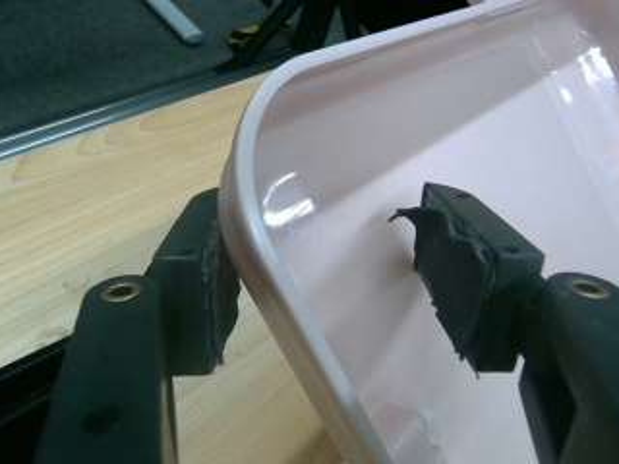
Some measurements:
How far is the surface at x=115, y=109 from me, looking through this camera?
1.190 meters
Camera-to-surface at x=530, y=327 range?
0.078 meters
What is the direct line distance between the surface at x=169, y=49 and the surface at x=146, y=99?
0.264 meters
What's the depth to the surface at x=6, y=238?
0.235 meters
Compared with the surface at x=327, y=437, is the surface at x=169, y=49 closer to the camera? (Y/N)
N
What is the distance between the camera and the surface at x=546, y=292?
0.073 meters
